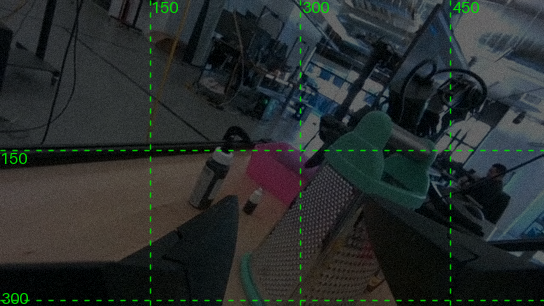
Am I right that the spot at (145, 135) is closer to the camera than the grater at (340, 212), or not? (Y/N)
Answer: N
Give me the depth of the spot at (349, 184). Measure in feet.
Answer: It's about 0.9 ft away.
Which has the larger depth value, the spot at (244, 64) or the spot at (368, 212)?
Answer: Probably the spot at (244, 64).
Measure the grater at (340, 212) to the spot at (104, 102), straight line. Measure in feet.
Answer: About 9.4 ft.
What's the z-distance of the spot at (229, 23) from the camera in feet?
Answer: That's 14.7 ft.
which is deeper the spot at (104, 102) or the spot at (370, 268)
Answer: I think the spot at (104, 102).
